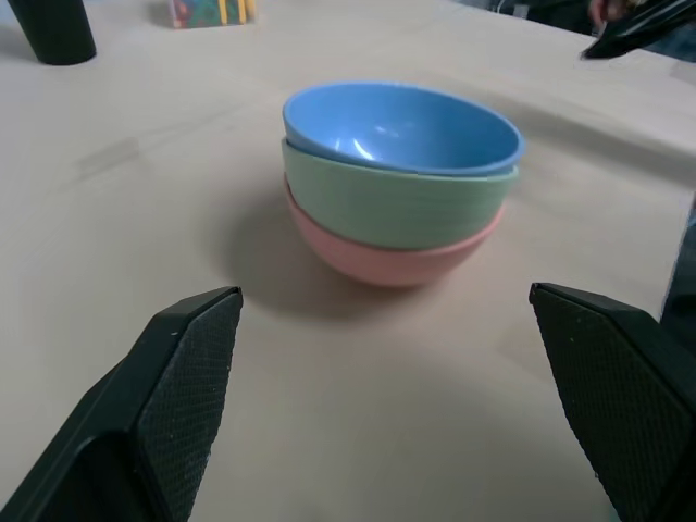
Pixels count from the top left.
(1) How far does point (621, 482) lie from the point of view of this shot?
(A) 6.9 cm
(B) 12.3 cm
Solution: A
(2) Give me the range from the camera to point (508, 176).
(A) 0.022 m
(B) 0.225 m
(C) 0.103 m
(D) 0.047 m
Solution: B
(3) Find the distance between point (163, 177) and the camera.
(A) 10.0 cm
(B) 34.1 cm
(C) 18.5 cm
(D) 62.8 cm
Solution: B
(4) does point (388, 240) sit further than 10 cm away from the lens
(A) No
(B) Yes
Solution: B
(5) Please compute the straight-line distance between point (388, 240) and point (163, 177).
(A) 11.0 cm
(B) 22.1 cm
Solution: B
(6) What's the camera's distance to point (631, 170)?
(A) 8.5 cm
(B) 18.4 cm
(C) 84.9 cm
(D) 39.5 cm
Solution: D
